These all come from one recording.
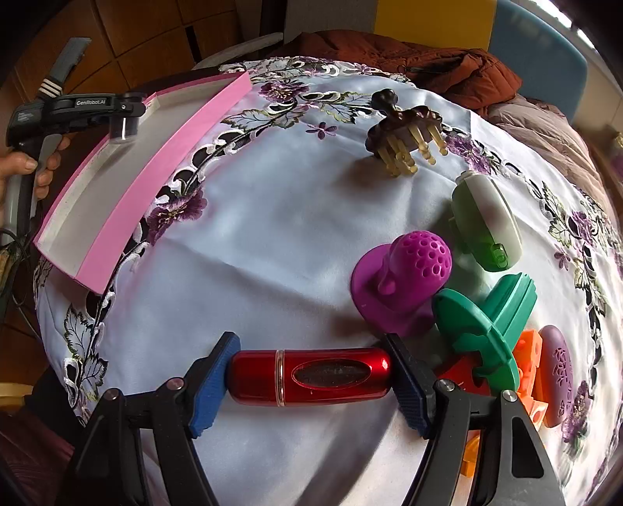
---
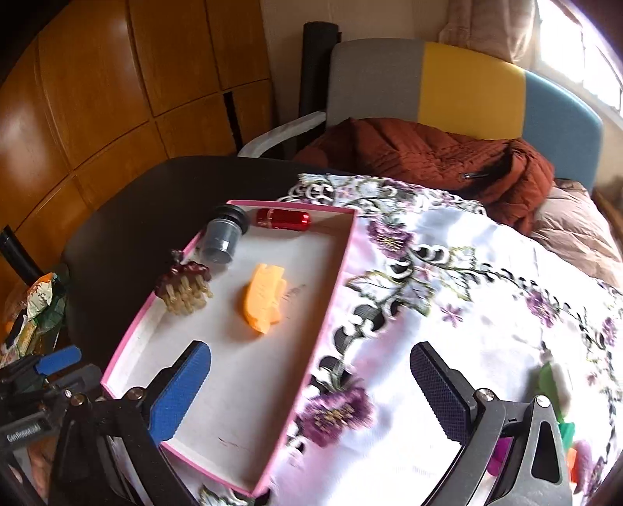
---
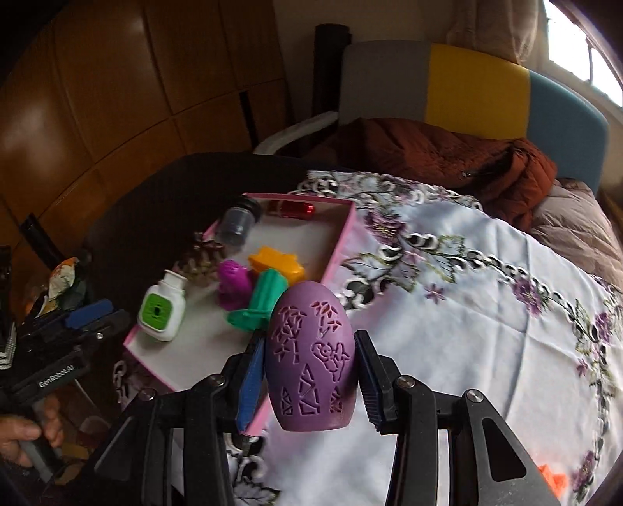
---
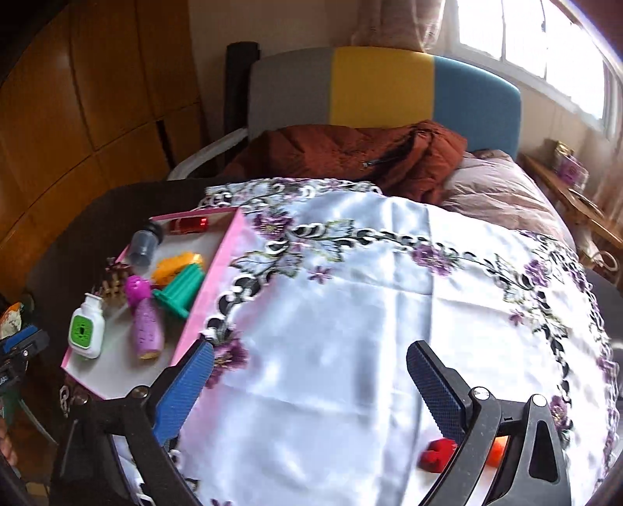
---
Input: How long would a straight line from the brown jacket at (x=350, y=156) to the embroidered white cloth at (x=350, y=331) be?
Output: 509 millimeters
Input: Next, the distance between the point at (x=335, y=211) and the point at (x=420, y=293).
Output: 177 millimeters
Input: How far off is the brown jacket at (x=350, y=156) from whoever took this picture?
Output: 573 millimeters
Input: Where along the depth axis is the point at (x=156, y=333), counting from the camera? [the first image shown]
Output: 118 millimeters
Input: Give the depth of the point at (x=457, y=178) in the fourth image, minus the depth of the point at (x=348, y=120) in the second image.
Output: -185 millimeters
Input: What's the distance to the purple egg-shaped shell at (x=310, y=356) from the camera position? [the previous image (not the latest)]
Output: 93 millimeters
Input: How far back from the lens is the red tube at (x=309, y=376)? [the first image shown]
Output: 89 millimeters
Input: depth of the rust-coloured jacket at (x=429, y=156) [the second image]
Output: 510 millimeters
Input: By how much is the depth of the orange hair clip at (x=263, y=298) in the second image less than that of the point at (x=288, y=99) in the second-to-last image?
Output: 963 millimeters
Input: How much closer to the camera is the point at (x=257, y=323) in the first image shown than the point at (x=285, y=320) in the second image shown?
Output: 98 millimeters
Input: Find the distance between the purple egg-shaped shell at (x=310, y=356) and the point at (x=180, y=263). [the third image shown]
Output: 220 millimeters
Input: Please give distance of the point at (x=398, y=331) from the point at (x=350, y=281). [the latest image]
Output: 78 millimeters
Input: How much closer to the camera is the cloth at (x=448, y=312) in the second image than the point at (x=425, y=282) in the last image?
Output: 55 millimeters
